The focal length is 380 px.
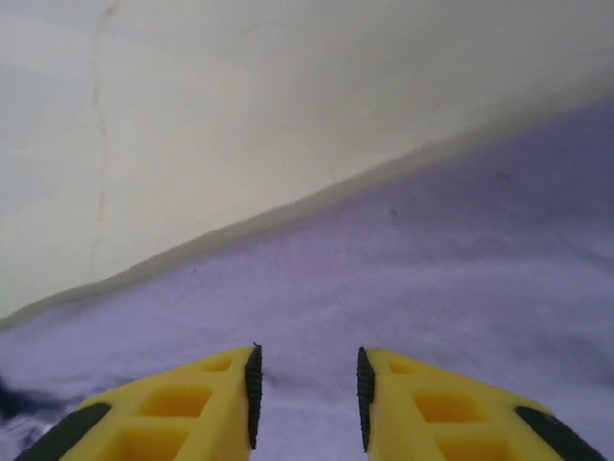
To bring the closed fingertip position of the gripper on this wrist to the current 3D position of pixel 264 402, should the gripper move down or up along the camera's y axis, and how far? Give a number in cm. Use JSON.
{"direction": "down", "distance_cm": 5.5}

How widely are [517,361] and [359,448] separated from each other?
0.084 meters

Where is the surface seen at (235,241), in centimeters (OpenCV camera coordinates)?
(-3.3, 0.5, 17.7)

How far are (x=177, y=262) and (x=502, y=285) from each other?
150 millimetres

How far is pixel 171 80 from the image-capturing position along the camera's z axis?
0.568 feet

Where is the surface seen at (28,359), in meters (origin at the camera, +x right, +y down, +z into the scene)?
(-0.218, 0.101, 0.293)

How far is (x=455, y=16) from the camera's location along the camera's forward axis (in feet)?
0.388

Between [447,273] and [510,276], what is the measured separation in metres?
0.021

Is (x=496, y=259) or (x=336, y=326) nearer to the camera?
(x=496, y=259)

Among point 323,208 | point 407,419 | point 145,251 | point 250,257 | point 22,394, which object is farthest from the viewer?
point 22,394

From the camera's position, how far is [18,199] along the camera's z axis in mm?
252

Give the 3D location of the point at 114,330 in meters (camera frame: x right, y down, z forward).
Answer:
(-0.119, 0.062, 0.233)

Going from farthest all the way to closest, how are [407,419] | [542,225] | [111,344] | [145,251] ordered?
1. [111,344]
2. [145,251]
3. [542,225]
4. [407,419]

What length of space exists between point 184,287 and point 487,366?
14.5 cm

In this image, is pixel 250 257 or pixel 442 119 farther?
pixel 250 257

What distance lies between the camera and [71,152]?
21.6 cm

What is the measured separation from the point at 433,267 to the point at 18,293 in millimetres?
298

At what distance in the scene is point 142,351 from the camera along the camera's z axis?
22.5cm

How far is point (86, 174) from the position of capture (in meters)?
0.215

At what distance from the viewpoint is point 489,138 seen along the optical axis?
122mm

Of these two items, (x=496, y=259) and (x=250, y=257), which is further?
(x=250, y=257)

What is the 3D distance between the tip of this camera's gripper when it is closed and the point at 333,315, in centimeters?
6.9

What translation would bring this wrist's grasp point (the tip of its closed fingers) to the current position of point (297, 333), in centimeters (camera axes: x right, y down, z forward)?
(-0.5, 1.4, 7.9)

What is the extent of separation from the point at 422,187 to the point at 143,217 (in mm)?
145

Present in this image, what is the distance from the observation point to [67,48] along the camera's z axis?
0.652 feet

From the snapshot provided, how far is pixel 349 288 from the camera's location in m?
0.156

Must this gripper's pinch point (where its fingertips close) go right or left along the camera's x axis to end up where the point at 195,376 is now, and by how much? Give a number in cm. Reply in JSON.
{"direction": "left", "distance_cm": 2.3}
